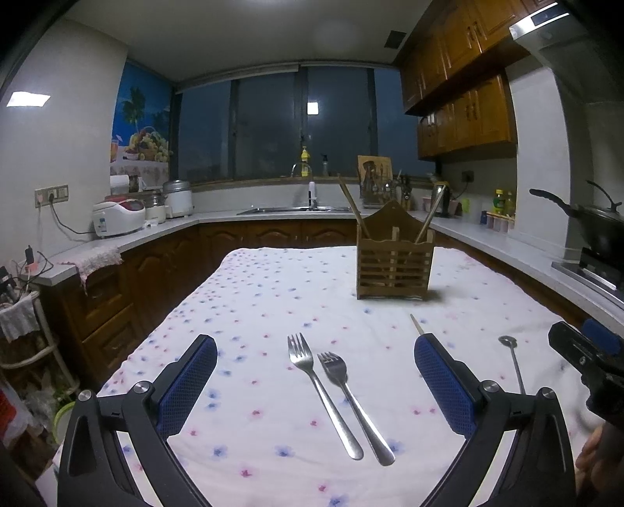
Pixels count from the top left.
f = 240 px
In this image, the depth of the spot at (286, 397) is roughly 23.2 cm.
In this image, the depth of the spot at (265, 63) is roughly 166.0 cm.
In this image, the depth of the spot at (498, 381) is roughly 21.2 cm.
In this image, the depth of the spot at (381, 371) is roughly 26.7 cm.
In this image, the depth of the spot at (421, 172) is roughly 200.8 cm.
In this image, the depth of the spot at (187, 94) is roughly 179.2 cm.
